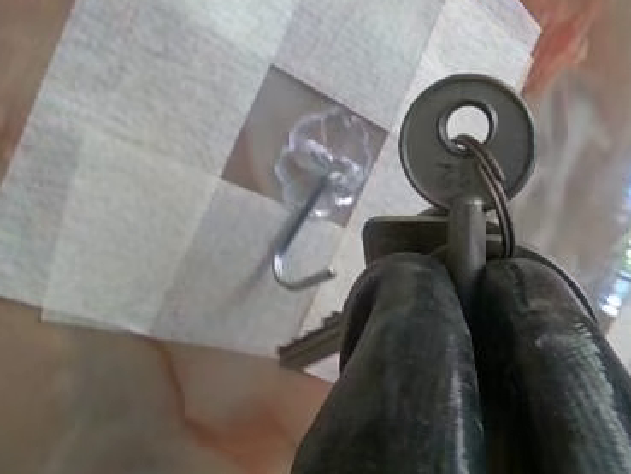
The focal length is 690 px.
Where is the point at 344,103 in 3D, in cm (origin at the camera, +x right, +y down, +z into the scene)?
(0.6, -2.7, 14.3)

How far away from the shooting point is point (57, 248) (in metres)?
0.122

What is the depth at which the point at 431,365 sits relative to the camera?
0.207 ft

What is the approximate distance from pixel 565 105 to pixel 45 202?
0.132m

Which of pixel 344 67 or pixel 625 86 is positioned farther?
pixel 625 86

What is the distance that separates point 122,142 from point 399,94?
5.9 cm

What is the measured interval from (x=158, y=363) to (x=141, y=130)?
0.048 meters

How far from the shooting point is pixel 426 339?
0.066 meters

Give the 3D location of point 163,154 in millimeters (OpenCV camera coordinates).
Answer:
(-26, -14, 126)

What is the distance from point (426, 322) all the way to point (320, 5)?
0.083 meters

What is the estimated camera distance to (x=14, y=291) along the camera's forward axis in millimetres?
120

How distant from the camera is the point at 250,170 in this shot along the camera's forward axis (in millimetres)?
137

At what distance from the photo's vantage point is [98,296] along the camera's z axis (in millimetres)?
129

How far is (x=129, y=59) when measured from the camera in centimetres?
11.6

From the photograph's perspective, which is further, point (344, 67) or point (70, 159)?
point (344, 67)

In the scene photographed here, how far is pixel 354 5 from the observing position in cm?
13.6

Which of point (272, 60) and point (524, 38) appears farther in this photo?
point (524, 38)

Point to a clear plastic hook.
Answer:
(305, 195)
